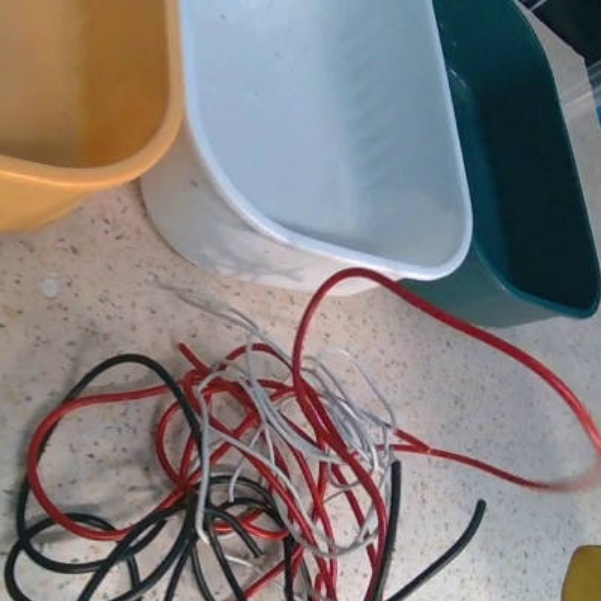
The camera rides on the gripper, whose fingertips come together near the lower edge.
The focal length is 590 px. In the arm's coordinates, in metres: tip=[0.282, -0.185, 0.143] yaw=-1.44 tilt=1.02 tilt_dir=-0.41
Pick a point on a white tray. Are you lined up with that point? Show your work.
White tray: pixel (309, 136)
Spot straight below the gripper: (18, 573)
Gap right in the image ~ 0.124 m
Gap up in the image ~ 0.234 m
Image right, in the arm's axes = (cos(yaw), sin(yaw)) = (cos(-1.44), sin(-1.44)) = (0.130, -0.991)
Image up, in the arm's axes = (-sin(yaw), cos(yaw)) = (0.991, 0.130)
Move = gap right * image right + gap up * image up = 0.124 * (0.130, -0.991) + 0.234 * (0.991, 0.130) = (0.248, -0.092) m
Goal = tip + move = (0.282, -0.185) + (0.248, -0.092) = (0.530, -0.277) m
Distance to move = sqrt(0.248**2 + (-0.092)**2) = 0.265 m
Lined up (within 0.02 m)? 0.265 >= 0.02, so no
